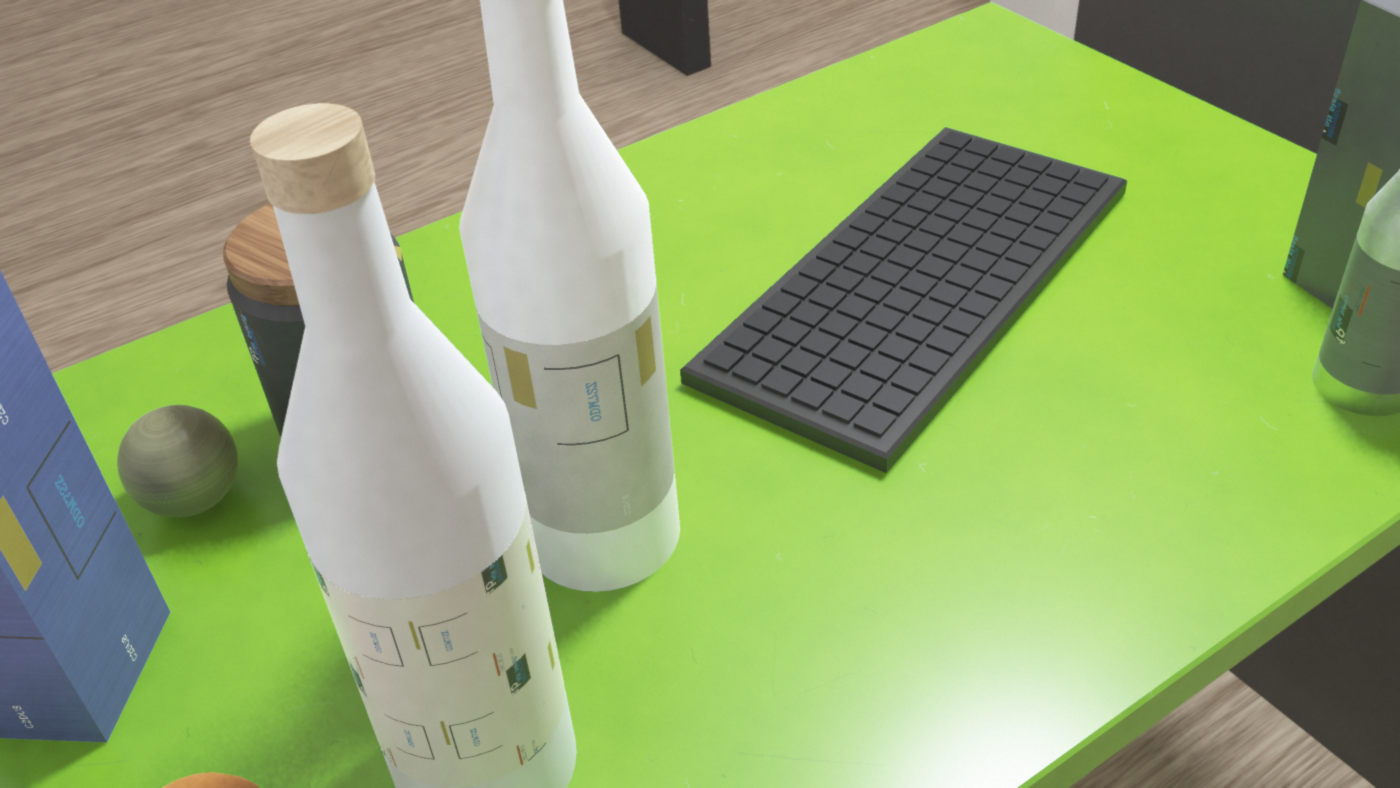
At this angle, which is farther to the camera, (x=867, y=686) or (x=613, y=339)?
(x=867, y=686)

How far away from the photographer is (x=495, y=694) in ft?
1.56

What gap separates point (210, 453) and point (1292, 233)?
0.63 m

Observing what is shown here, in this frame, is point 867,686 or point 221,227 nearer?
point 867,686

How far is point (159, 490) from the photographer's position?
25.31 inches

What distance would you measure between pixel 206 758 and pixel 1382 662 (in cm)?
101.5

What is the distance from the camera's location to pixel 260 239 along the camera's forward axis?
0.63 meters

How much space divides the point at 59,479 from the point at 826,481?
13.79 inches

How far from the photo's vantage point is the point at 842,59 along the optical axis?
237.9 cm

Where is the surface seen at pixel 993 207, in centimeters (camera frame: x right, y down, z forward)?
(18.1, -11.5, 81.7)

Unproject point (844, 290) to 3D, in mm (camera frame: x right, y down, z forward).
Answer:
(83, -60, 764)

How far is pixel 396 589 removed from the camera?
1.405 ft

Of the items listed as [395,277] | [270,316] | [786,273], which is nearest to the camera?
[395,277]

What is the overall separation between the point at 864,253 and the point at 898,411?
0.14 meters

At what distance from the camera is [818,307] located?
0.75m

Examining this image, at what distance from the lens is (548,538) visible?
1.999ft

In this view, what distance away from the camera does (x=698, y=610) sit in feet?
2.01
